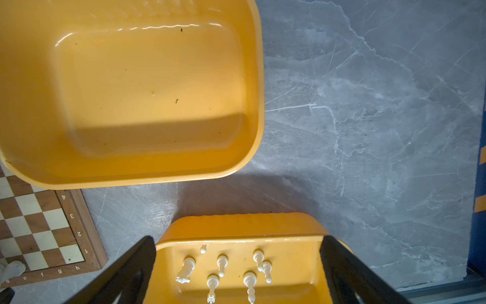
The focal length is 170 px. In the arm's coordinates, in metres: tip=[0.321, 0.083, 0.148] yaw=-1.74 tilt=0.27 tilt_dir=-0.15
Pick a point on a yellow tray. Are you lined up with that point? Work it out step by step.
Yellow tray: pixel (132, 88)
Spot straight below the gripper: (236, 167)
Error right in the image ≈ -0.123 m
Error up in the image ≈ 0.095 m
Image right, in the arm's axes = (cos(yaw), sin(yaw)) = (cos(-1.74), sin(-1.74)) = (-0.168, -0.986)
Image up, in the arm's axes = (-sin(yaw), cos(yaw)) = (0.986, -0.168)
Move = error right × image right + error up × image up = -0.123 × (-0.168, -0.986) + 0.095 × (0.986, -0.168) = (0.114, 0.105) m
New position = tip + move = (0.321, 0.083) + (0.114, 0.105) = (0.435, 0.188) m
Distance to move = √(0.114² + 0.105²) = 0.155 m
Lined up (within 0.02 m)? 0.155 ≥ 0.02, so no
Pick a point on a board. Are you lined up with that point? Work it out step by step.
Board: pixel (49, 236)
Spot straight below the gripper: (236, 167)
Error right in the image ≈ -0.247 m
Error up in the image ≈ -0.084 m
Image right, in the arm's axes = (cos(yaw), sin(yaw)) = (cos(-1.74), sin(-1.74)) = (-0.168, -0.986)
Image up, in the arm's axes = (-sin(yaw), cos(yaw)) = (0.986, -0.168)
Move = error right × image right + error up × image up = -0.247 × (-0.168, -0.986) + (-0.084) × (0.986, -0.168) = (-0.041, 0.258) m
New position = tip + move = (0.321, 0.083) + (-0.041, 0.258) = (0.280, 0.341) m
Distance to move = √((-0.041)² + 0.258²) = 0.261 m
Lined up (within 0.02 m)? 0.261 ≥ 0.02, so no
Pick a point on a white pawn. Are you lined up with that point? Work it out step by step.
White pawn: pixel (221, 262)
Spot straight below the gripper: (236, 167)
Error right in the image ≈ -0.022 m
Error up in the image ≈ -0.129 m
Image right, in the arm's axes = (cos(yaw), sin(yaw)) = (cos(-1.74), sin(-1.74)) = (-0.168, -0.986)
Image up, in the arm's axes = (-sin(yaw), cos(yaw)) = (0.986, -0.168)
Move = error right × image right + error up × image up = -0.022 × (-0.168, -0.986) + (-0.129) × (0.986, -0.168) = (-0.123, 0.043) m
New position = tip + move = (0.321, 0.083) + (-0.123, 0.043) = (0.198, 0.126) m
Distance to move = √((-0.123)² + 0.043²) = 0.130 m
Lined up (within 0.02 m)? 0.130 ≥ 0.02, so no
